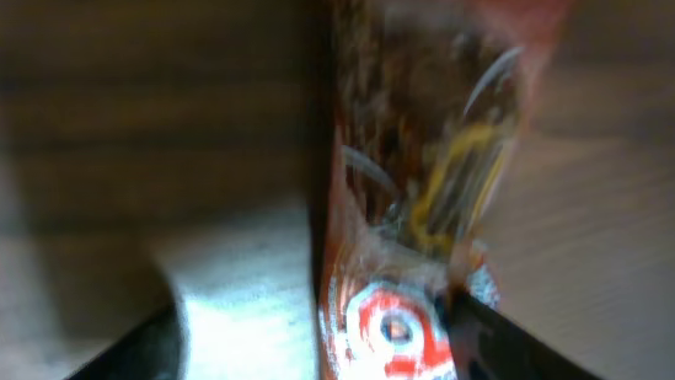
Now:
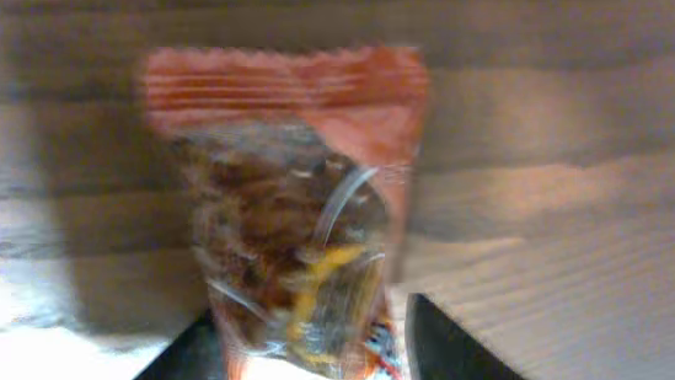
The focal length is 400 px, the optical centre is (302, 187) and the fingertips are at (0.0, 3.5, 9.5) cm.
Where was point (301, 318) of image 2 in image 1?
[430, 191]
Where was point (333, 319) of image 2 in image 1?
[455, 202]
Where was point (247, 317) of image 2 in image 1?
[375, 187]
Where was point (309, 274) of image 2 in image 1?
[445, 146]
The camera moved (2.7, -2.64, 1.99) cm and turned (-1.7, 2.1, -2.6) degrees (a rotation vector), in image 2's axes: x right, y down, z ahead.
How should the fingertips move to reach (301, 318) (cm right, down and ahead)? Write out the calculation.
In image 1: (430, 191)
Lens distortion: small
Corrected for the turn = (430, 191) rotated by (1.7, -2.1, 2.6) degrees = (414, 185)
Disparity in y = 185 − 318 = -133 px
Pixels from centre = 185 − 187 = -2 px
Depth = (focal length × move down − pixels from centre × move ahead) / disparity = (400 × (-2.64) − (-2) × 1.99) / (-133) = (-1056 − (-3.98)) / (-133) = -1052.02 / (-133) = 7.9 cm
Right of the camera = (x − centre x) × depth / focal length = (301 − 302) × 7.9 / 400 = 0.0 cm
Down from the camera = (y − centre y) × depth / focal length = (318 − 187) × 7.9 / 400 = 2.6 cm
From the fingertips = (right, down, depth) − fingertips = (0.0, 2.6, 7.9) − (0.0, 3.5, 9.5) = (0.0, -0.9, -1.6) cm
Would the fingertips close on that exact spot? maybe
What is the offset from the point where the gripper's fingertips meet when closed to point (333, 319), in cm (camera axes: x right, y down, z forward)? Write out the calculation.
In image 1: (455, 202)
Lens distortion: small
Corrected for the turn = (455, 202) rotated by (1.7, -2.1, 2.6) degrees = (438, 197)
Disparity in y = 197 − 319 = -122 px
Pixels from centre = 197 − 187 = 10 px
Depth = (focal length × move down − pixels from centre × move ahead) / disparity = (400 × (-2.64) − 10 × 1.99) / (-122) = (-1056 − 19.9) / (-122) = -1075.9 / (-122) = 8.8 cm
Right of the camera = (x − centre x) × depth / focal length = (333 − 302) × 8.8 / 400 = 0.7 cm
Down from the camera = (y − centre y) × depth / focal length = (319 − 187) × 8.8 / 400 = 2.9 cm
From the fingertips = (right, down, depth) − fingertips = (0.7, 2.9, 8.8) − (0.0, 3.5, 9.5) = (0.7, -0.6, -0.7) cm
Would the fingertips close on that exact spot? yes
